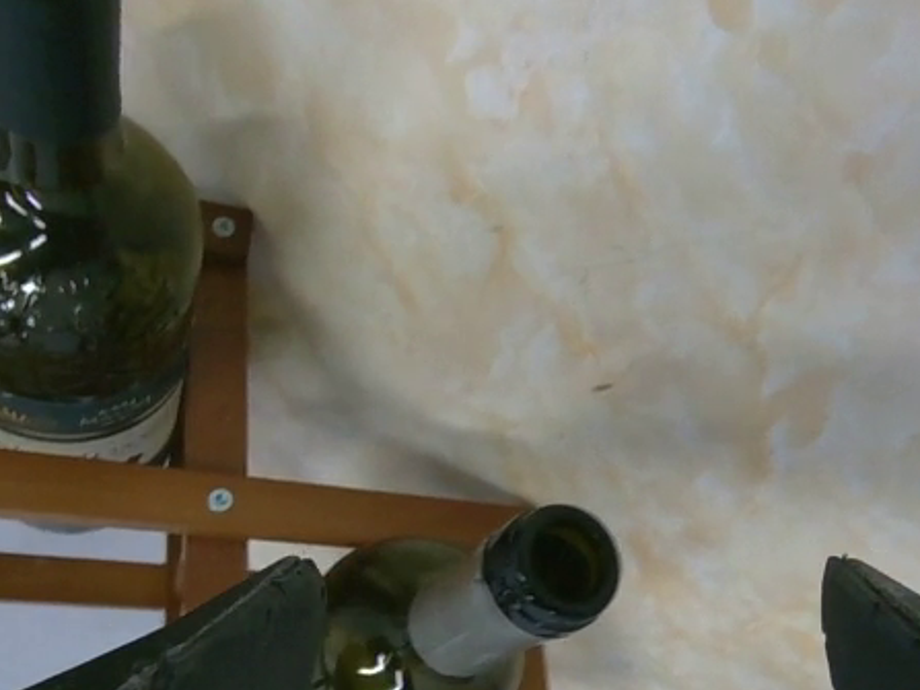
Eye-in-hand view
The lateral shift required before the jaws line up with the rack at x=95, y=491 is 14.6 centimetres to the left.
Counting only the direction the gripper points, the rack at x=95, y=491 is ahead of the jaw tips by 8.8 centimetres.
